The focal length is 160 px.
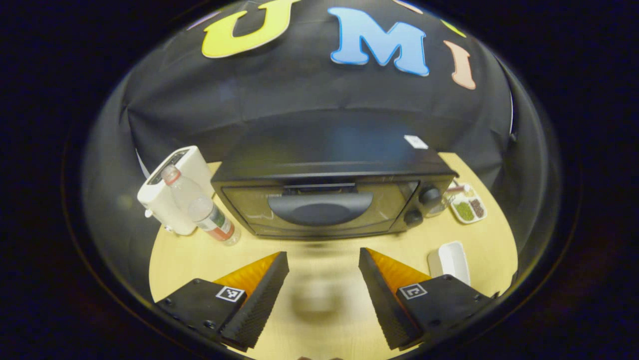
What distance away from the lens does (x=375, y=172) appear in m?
0.15

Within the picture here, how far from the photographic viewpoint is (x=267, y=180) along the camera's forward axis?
14.9 cm

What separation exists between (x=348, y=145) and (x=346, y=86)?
384 mm

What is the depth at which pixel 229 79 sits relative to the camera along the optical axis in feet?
1.14

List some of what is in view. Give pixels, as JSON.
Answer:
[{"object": "smooth white plastic appliance", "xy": [172, 192]}, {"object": "worktop", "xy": [319, 310]}, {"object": "shut black electric oven", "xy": [329, 200]}]

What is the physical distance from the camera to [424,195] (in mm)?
164

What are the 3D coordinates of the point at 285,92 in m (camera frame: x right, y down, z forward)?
(-0.113, -0.329, 0.424)

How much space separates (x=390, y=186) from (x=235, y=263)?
305 millimetres

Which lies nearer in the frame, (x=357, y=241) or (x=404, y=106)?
(x=357, y=241)

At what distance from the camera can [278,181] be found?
5.88 inches

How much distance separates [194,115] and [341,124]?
1.894 ft

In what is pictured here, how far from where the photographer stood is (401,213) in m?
0.20

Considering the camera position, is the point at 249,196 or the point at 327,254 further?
the point at 327,254

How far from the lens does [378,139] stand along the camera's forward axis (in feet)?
0.67

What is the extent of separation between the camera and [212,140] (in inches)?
20.19

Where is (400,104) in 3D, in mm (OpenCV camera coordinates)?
(289, -328, 460)

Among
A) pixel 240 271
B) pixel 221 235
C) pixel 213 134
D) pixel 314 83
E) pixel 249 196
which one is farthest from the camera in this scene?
pixel 213 134

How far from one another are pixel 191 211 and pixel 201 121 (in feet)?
1.61
